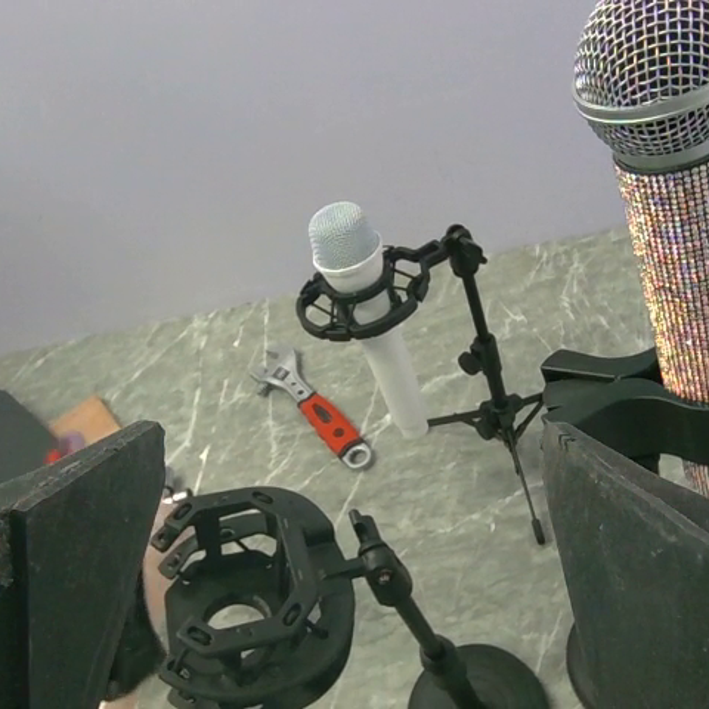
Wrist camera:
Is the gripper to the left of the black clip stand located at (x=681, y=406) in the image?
yes
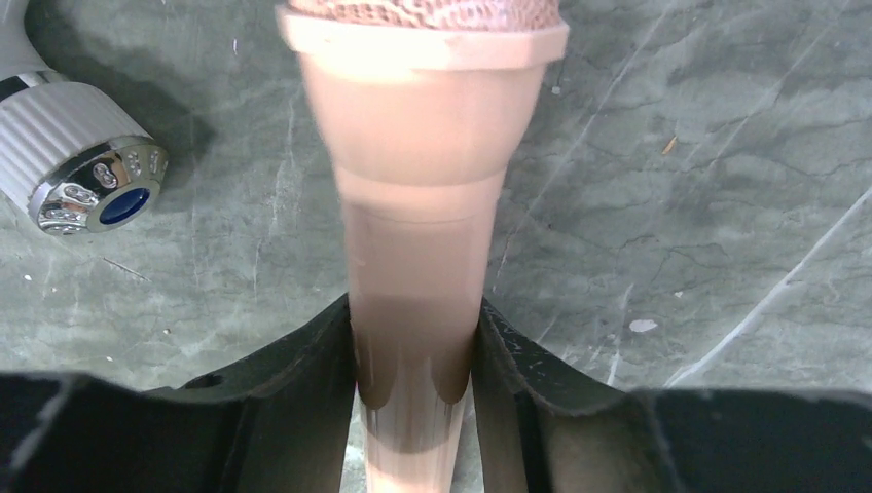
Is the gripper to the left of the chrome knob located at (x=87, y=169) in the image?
no
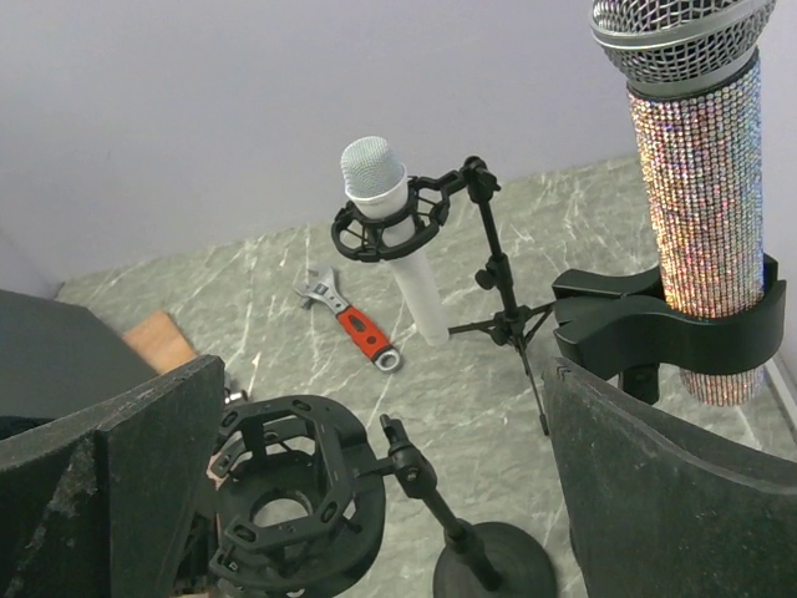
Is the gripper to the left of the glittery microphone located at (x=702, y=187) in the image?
yes
